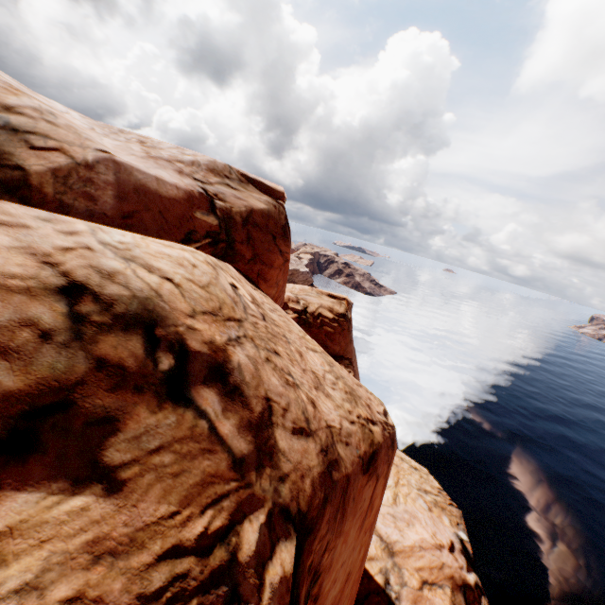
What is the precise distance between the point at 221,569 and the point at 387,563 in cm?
1257

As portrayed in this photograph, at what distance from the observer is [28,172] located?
5.80m

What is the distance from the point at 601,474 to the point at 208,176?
70.9m

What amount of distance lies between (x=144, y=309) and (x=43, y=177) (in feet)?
14.7

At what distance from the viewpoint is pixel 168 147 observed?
11.6 m

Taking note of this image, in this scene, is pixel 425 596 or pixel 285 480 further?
pixel 425 596

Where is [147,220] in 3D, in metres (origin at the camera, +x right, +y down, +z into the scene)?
(-4.02, -2.13, 7.88)

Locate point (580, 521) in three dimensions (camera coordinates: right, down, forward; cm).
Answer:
(3471, 2729, 3772)

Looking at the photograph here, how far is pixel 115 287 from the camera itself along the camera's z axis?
3.86 m

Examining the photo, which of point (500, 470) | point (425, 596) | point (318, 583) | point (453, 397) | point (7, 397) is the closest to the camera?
point (7, 397)

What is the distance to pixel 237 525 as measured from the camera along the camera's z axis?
11.9 feet

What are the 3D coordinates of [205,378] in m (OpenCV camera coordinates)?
(-1.36, 1.07, 4.24)

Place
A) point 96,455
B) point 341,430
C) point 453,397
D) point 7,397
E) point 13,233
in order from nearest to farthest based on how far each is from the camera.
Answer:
point 7,397, point 96,455, point 13,233, point 341,430, point 453,397

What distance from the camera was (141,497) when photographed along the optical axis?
3012 mm

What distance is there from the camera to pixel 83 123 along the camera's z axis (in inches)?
378

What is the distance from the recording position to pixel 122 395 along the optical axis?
330 centimetres

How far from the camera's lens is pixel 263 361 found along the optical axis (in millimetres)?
5781

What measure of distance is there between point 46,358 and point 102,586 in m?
2.01

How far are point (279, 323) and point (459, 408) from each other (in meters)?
59.8

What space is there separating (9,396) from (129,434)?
1079 mm

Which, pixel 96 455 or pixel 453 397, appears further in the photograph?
pixel 453 397

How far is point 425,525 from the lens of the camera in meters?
13.6

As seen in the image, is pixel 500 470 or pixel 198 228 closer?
pixel 198 228
